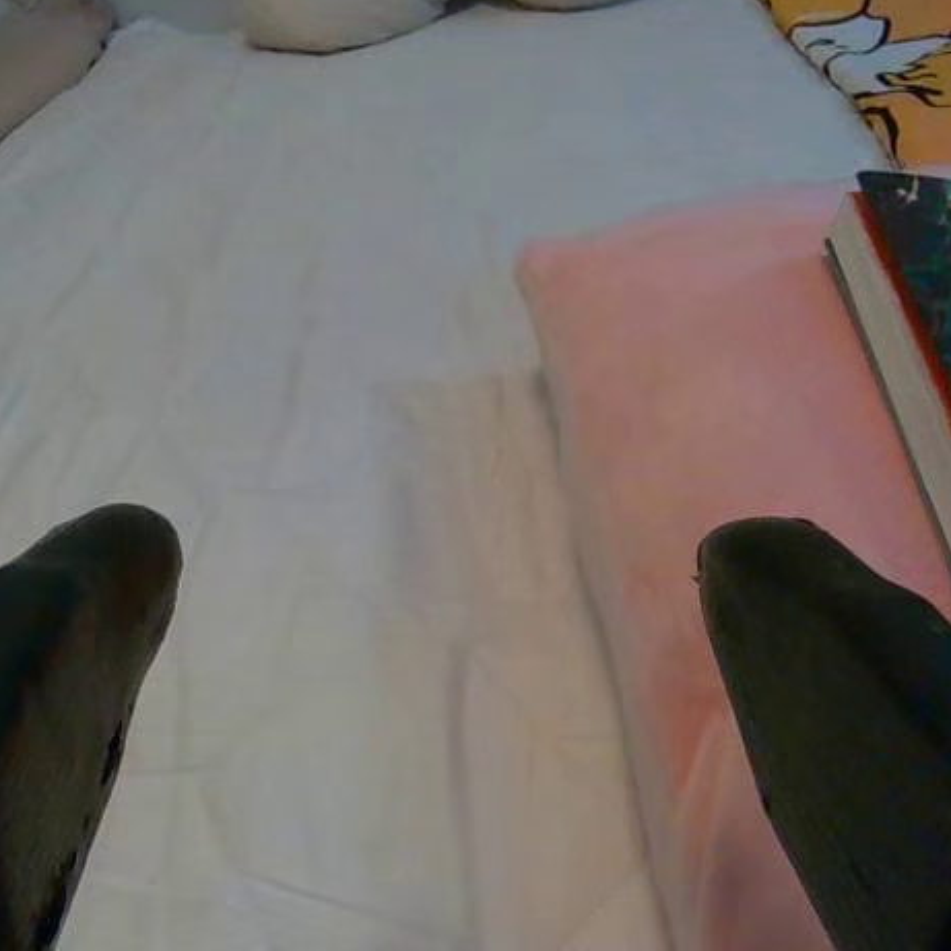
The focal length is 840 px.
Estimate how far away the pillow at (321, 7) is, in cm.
97.9
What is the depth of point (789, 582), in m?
0.083
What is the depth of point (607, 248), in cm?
33.1
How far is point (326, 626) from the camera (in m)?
0.344
